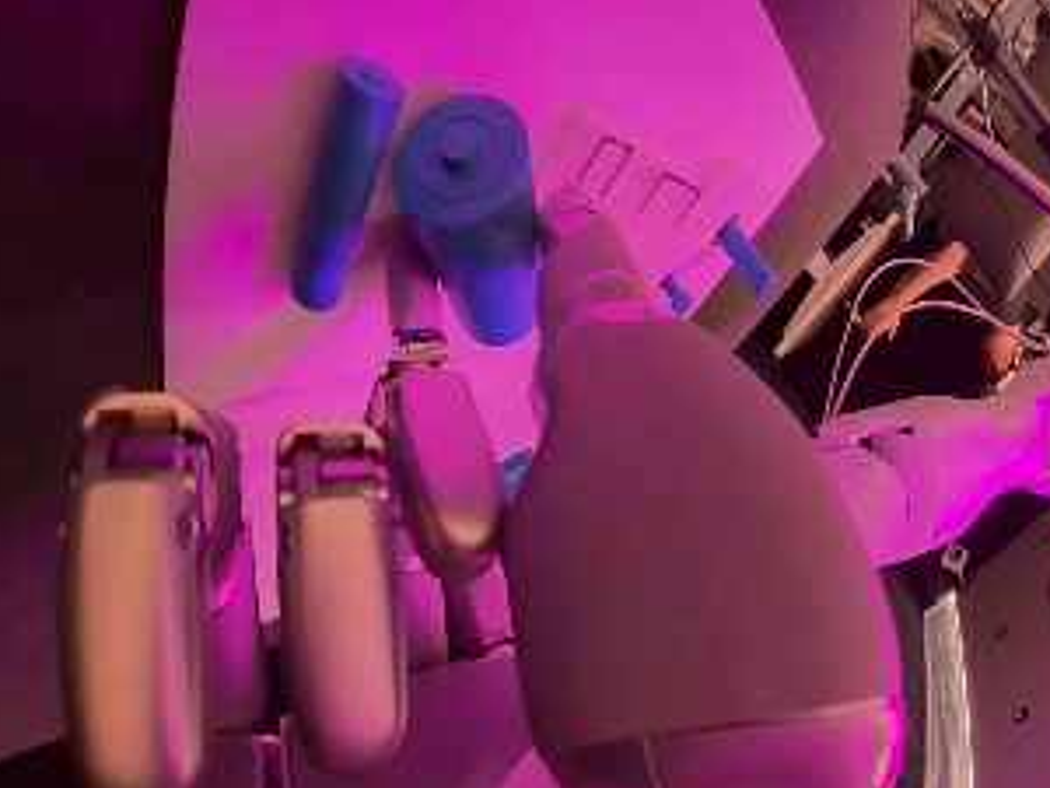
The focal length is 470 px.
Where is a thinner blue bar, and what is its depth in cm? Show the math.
Location: (344, 180)
Edge pixels: (304, 307), (377, 65)
Size in the image = sqrt((377 - 304)^2 + (307 - 65)^2) = 253 px
Real size ≈ 5.0 cm
Depth = focal length * real size / size in the image = 470 * 5.0 / 253 = 9.3 cm
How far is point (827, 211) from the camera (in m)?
0.481
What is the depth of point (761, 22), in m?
0.158
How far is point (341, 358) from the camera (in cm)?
15.4
